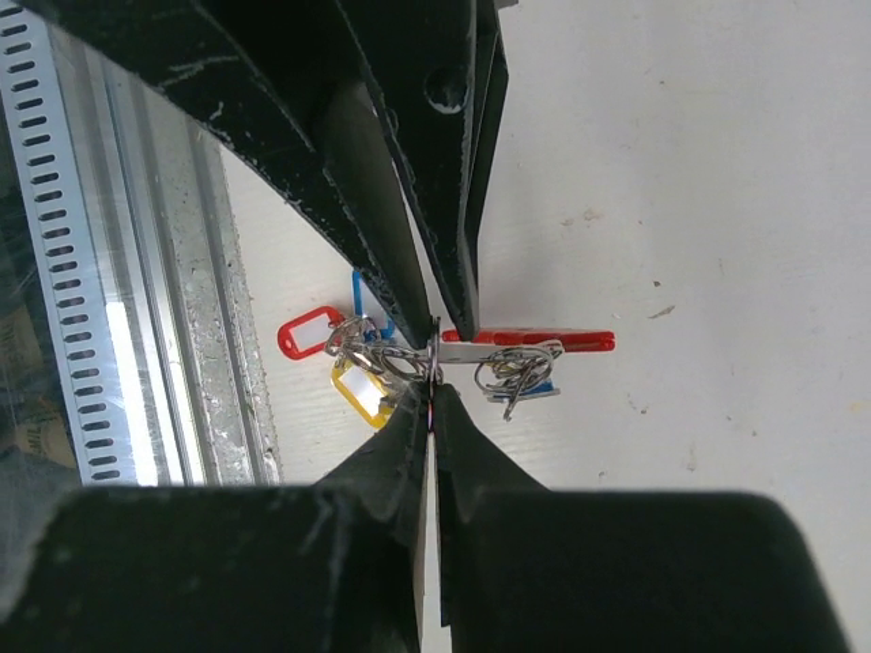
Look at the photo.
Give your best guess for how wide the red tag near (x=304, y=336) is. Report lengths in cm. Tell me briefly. It's about 2.2 centimeters across.
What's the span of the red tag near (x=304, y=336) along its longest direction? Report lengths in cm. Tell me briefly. About 4.2 centimeters.
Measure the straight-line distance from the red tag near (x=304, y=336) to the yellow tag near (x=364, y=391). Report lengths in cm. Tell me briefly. 4.7 centimeters or so.
